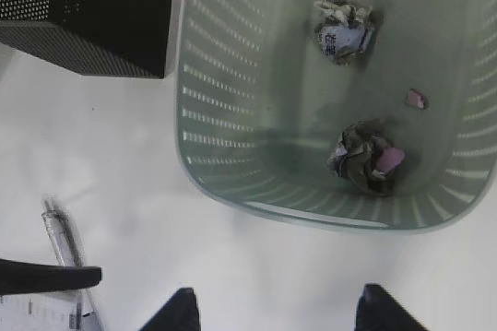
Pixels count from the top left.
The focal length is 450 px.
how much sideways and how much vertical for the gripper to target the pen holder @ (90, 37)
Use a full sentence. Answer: The horizontal and vertical correction to target the pen holder @ (90, 37) is 0.097m left and 0.053m up.
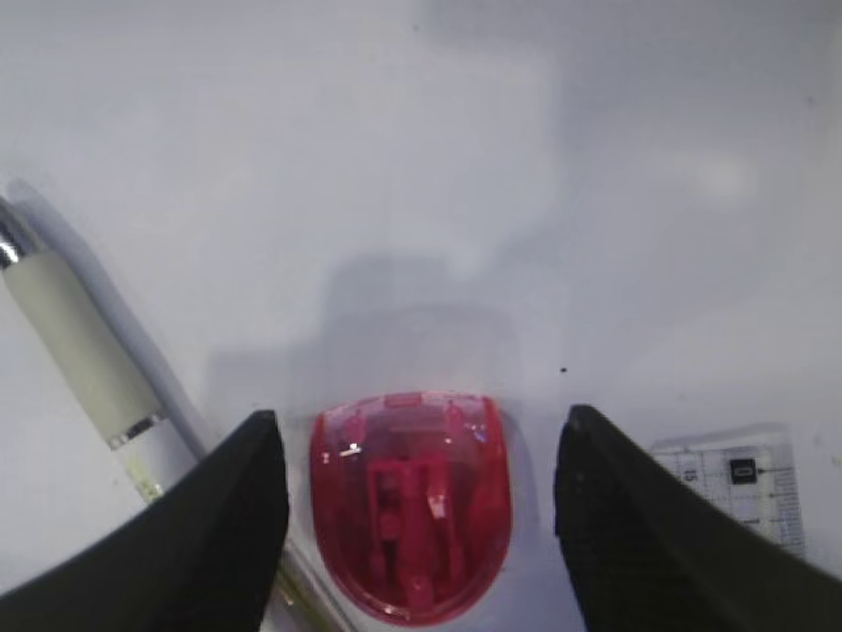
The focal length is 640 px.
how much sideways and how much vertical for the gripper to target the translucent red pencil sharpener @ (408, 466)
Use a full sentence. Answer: The horizontal and vertical correction to target the translucent red pencil sharpener @ (408, 466) is 0.002m left and 0.007m down.
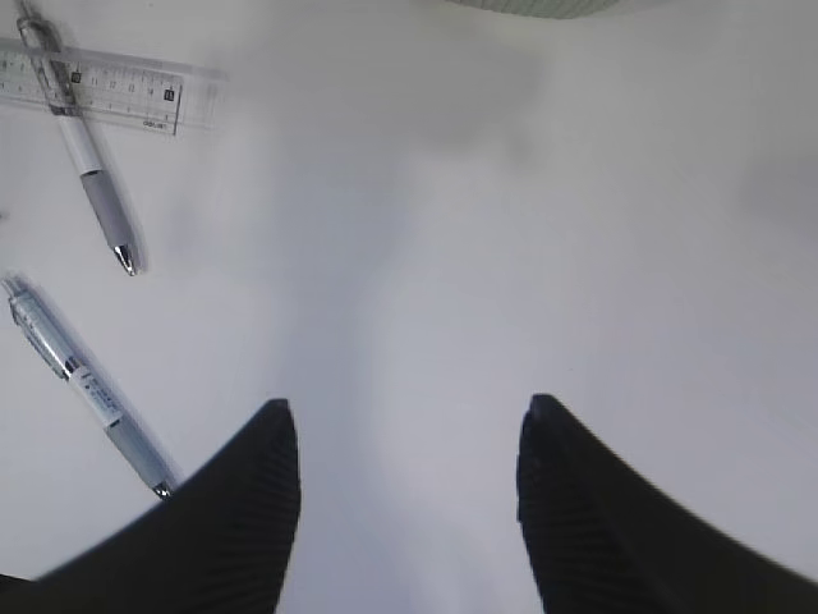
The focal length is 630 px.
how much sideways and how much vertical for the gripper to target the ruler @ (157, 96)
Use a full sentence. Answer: The horizontal and vertical correction to target the ruler @ (157, 96) is 0.116m left and 0.029m up.
